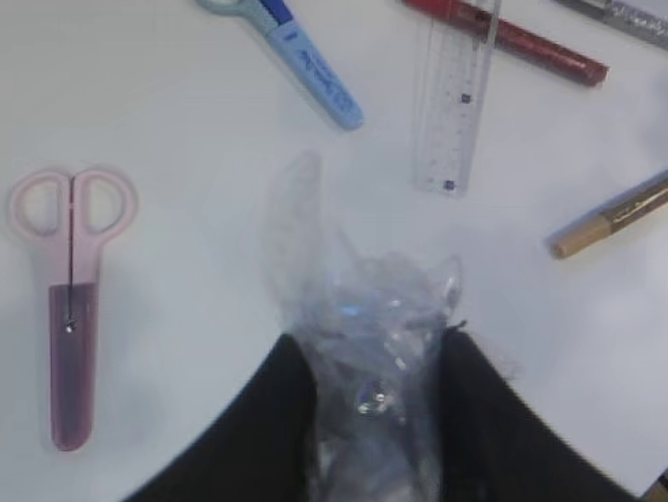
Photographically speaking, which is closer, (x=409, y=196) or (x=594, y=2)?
(x=409, y=196)

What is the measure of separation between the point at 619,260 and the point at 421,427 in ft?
0.993

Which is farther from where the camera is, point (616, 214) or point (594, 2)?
point (594, 2)

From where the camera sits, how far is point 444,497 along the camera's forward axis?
109 mm

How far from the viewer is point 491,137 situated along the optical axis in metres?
0.369

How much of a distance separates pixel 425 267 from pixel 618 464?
0.136 meters

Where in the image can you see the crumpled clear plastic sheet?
[349,307]

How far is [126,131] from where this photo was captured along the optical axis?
1.084ft

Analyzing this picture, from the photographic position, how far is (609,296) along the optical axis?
362 mm

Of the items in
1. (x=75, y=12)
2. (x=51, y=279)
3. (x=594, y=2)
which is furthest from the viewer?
(x=594, y=2)

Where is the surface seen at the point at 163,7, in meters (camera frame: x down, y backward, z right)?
(-0.127, -0.349, -0.089)

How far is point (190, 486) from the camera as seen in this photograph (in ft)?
0.248

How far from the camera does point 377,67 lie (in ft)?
1.199

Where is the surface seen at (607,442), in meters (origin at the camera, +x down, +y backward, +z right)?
(0.096, -0.343, 0.137)

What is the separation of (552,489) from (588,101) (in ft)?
1.171

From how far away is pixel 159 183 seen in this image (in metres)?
0.328

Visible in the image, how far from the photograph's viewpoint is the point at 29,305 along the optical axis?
30.5 cm

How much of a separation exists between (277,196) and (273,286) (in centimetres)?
4.6
